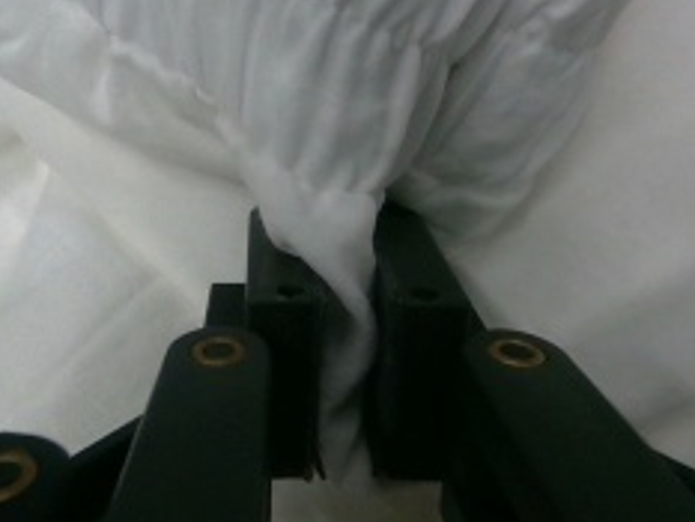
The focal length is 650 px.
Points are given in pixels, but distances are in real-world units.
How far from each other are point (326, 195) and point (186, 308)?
56mm

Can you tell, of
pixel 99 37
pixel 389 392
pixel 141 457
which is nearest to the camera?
pixel 141 457

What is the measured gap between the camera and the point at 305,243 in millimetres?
93

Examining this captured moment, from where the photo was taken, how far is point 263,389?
6.7 cm

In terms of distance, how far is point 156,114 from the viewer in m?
0.119

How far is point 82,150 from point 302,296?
0.314 ft

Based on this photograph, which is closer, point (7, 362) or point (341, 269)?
point (341, 269)

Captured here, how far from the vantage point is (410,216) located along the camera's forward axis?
0.358 ft

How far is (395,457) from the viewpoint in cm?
8.5

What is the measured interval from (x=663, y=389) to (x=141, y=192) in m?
0.109

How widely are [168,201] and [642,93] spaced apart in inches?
4.04

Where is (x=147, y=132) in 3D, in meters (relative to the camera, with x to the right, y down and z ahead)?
(-0.040, -0.026, 0.124)

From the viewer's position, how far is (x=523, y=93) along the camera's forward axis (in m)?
0.097

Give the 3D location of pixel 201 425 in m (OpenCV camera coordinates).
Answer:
(-0.014, 0.016, 0.063)

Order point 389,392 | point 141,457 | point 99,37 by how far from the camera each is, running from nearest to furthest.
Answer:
point 141,457
point 389,392
point 99,37

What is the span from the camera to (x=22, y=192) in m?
0.158

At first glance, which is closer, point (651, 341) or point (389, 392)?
point (389, 392)

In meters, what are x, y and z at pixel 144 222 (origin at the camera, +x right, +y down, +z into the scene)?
(-0.046, -0.009, 0.143)

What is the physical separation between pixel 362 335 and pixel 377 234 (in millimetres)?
17

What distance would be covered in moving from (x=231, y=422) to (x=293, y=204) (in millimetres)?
40

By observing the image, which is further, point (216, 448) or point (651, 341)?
point (651, 341)

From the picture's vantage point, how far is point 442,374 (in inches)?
3.24

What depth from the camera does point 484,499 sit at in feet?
0.249
